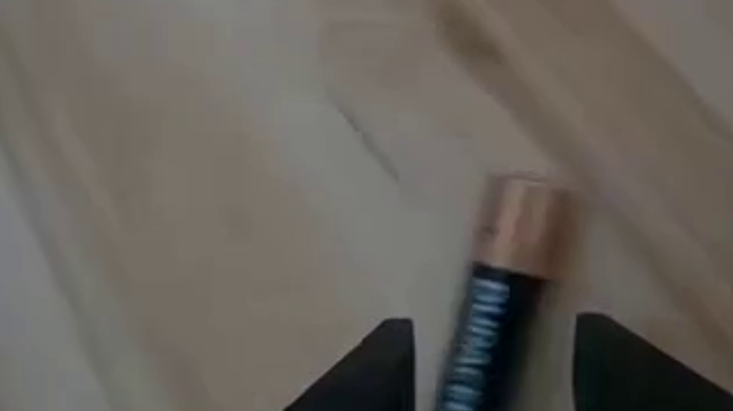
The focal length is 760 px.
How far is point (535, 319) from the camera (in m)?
0.127
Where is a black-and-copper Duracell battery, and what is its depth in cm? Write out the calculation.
Position in the image: (524, 213)
Edges: (458, 313), (526, 329)
Size in the image = sqrt((526 - 458)^2 + (329 - 313)^2) = 70 px
Physical size: about 1.1 cm
Distance = focal length * physical size / size in the image = 760 * 1.1 / 70 = 11.9 cm
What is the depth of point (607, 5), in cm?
13.0
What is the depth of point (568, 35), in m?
0.133
